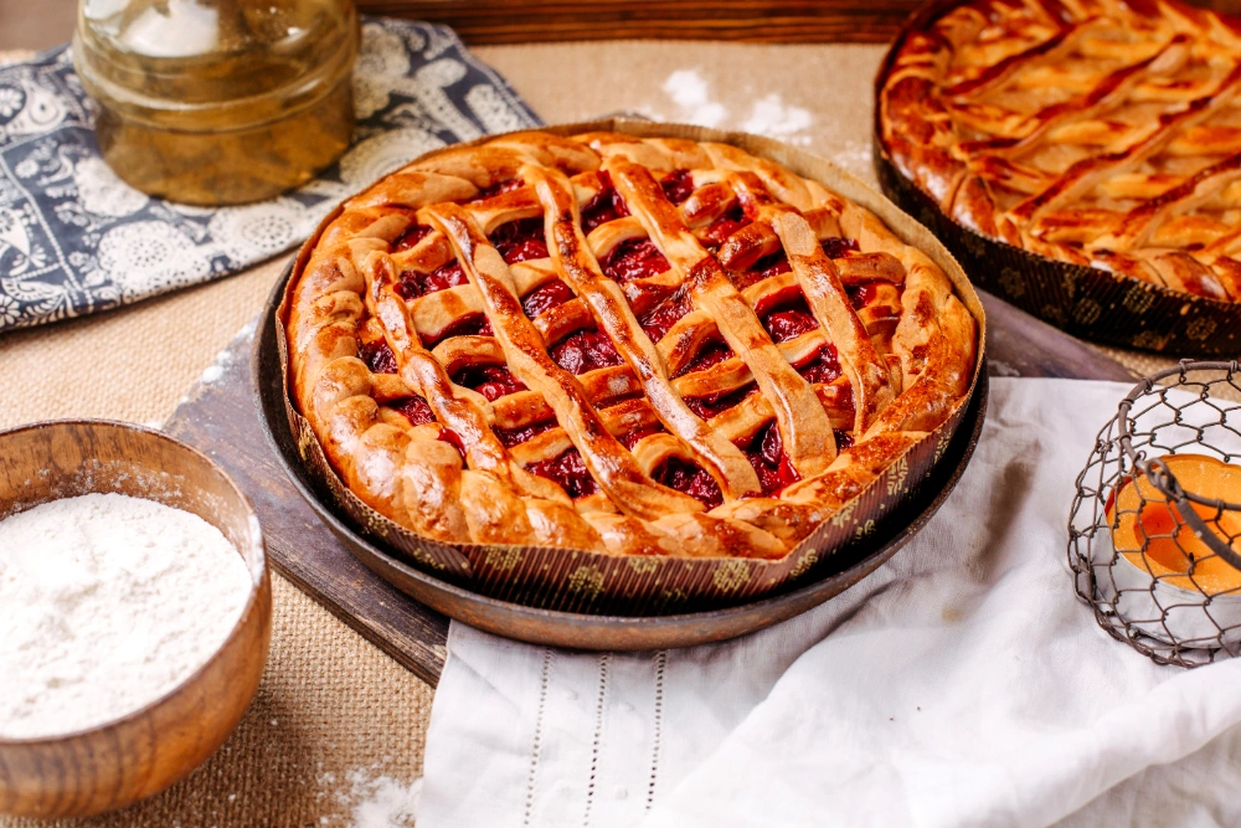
What is the longest dimension of the cherry pie filling at column 604, row 353?

Approx. 0.185 meters.

Give the depth of the golden pie crust at column 618, row 345 relative to the camera.

Approx. 0.648 meters.

depth of the braided crust border at column 520, row 494

Approx. 0.597 meters.

How long is the braided crust border at column 520, row 494 physically?

Approx. 0.243 meters.

